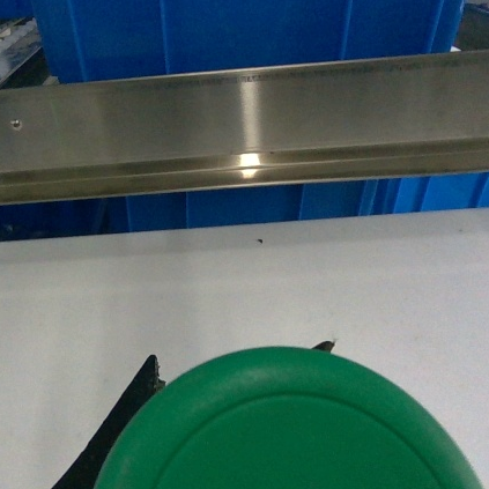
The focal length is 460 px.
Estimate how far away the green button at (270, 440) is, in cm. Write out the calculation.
Actual size ~ 5.6 cm
Edges: (117, 440), (452, 440)
Apparent size = 452 - 117 = 335 px
Depth = focal length * actual size / apparent size = 460 * 5.6 / 335 = 7.7 cm
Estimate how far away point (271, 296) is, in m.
0.421
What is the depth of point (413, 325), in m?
0.390
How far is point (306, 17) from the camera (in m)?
0.339
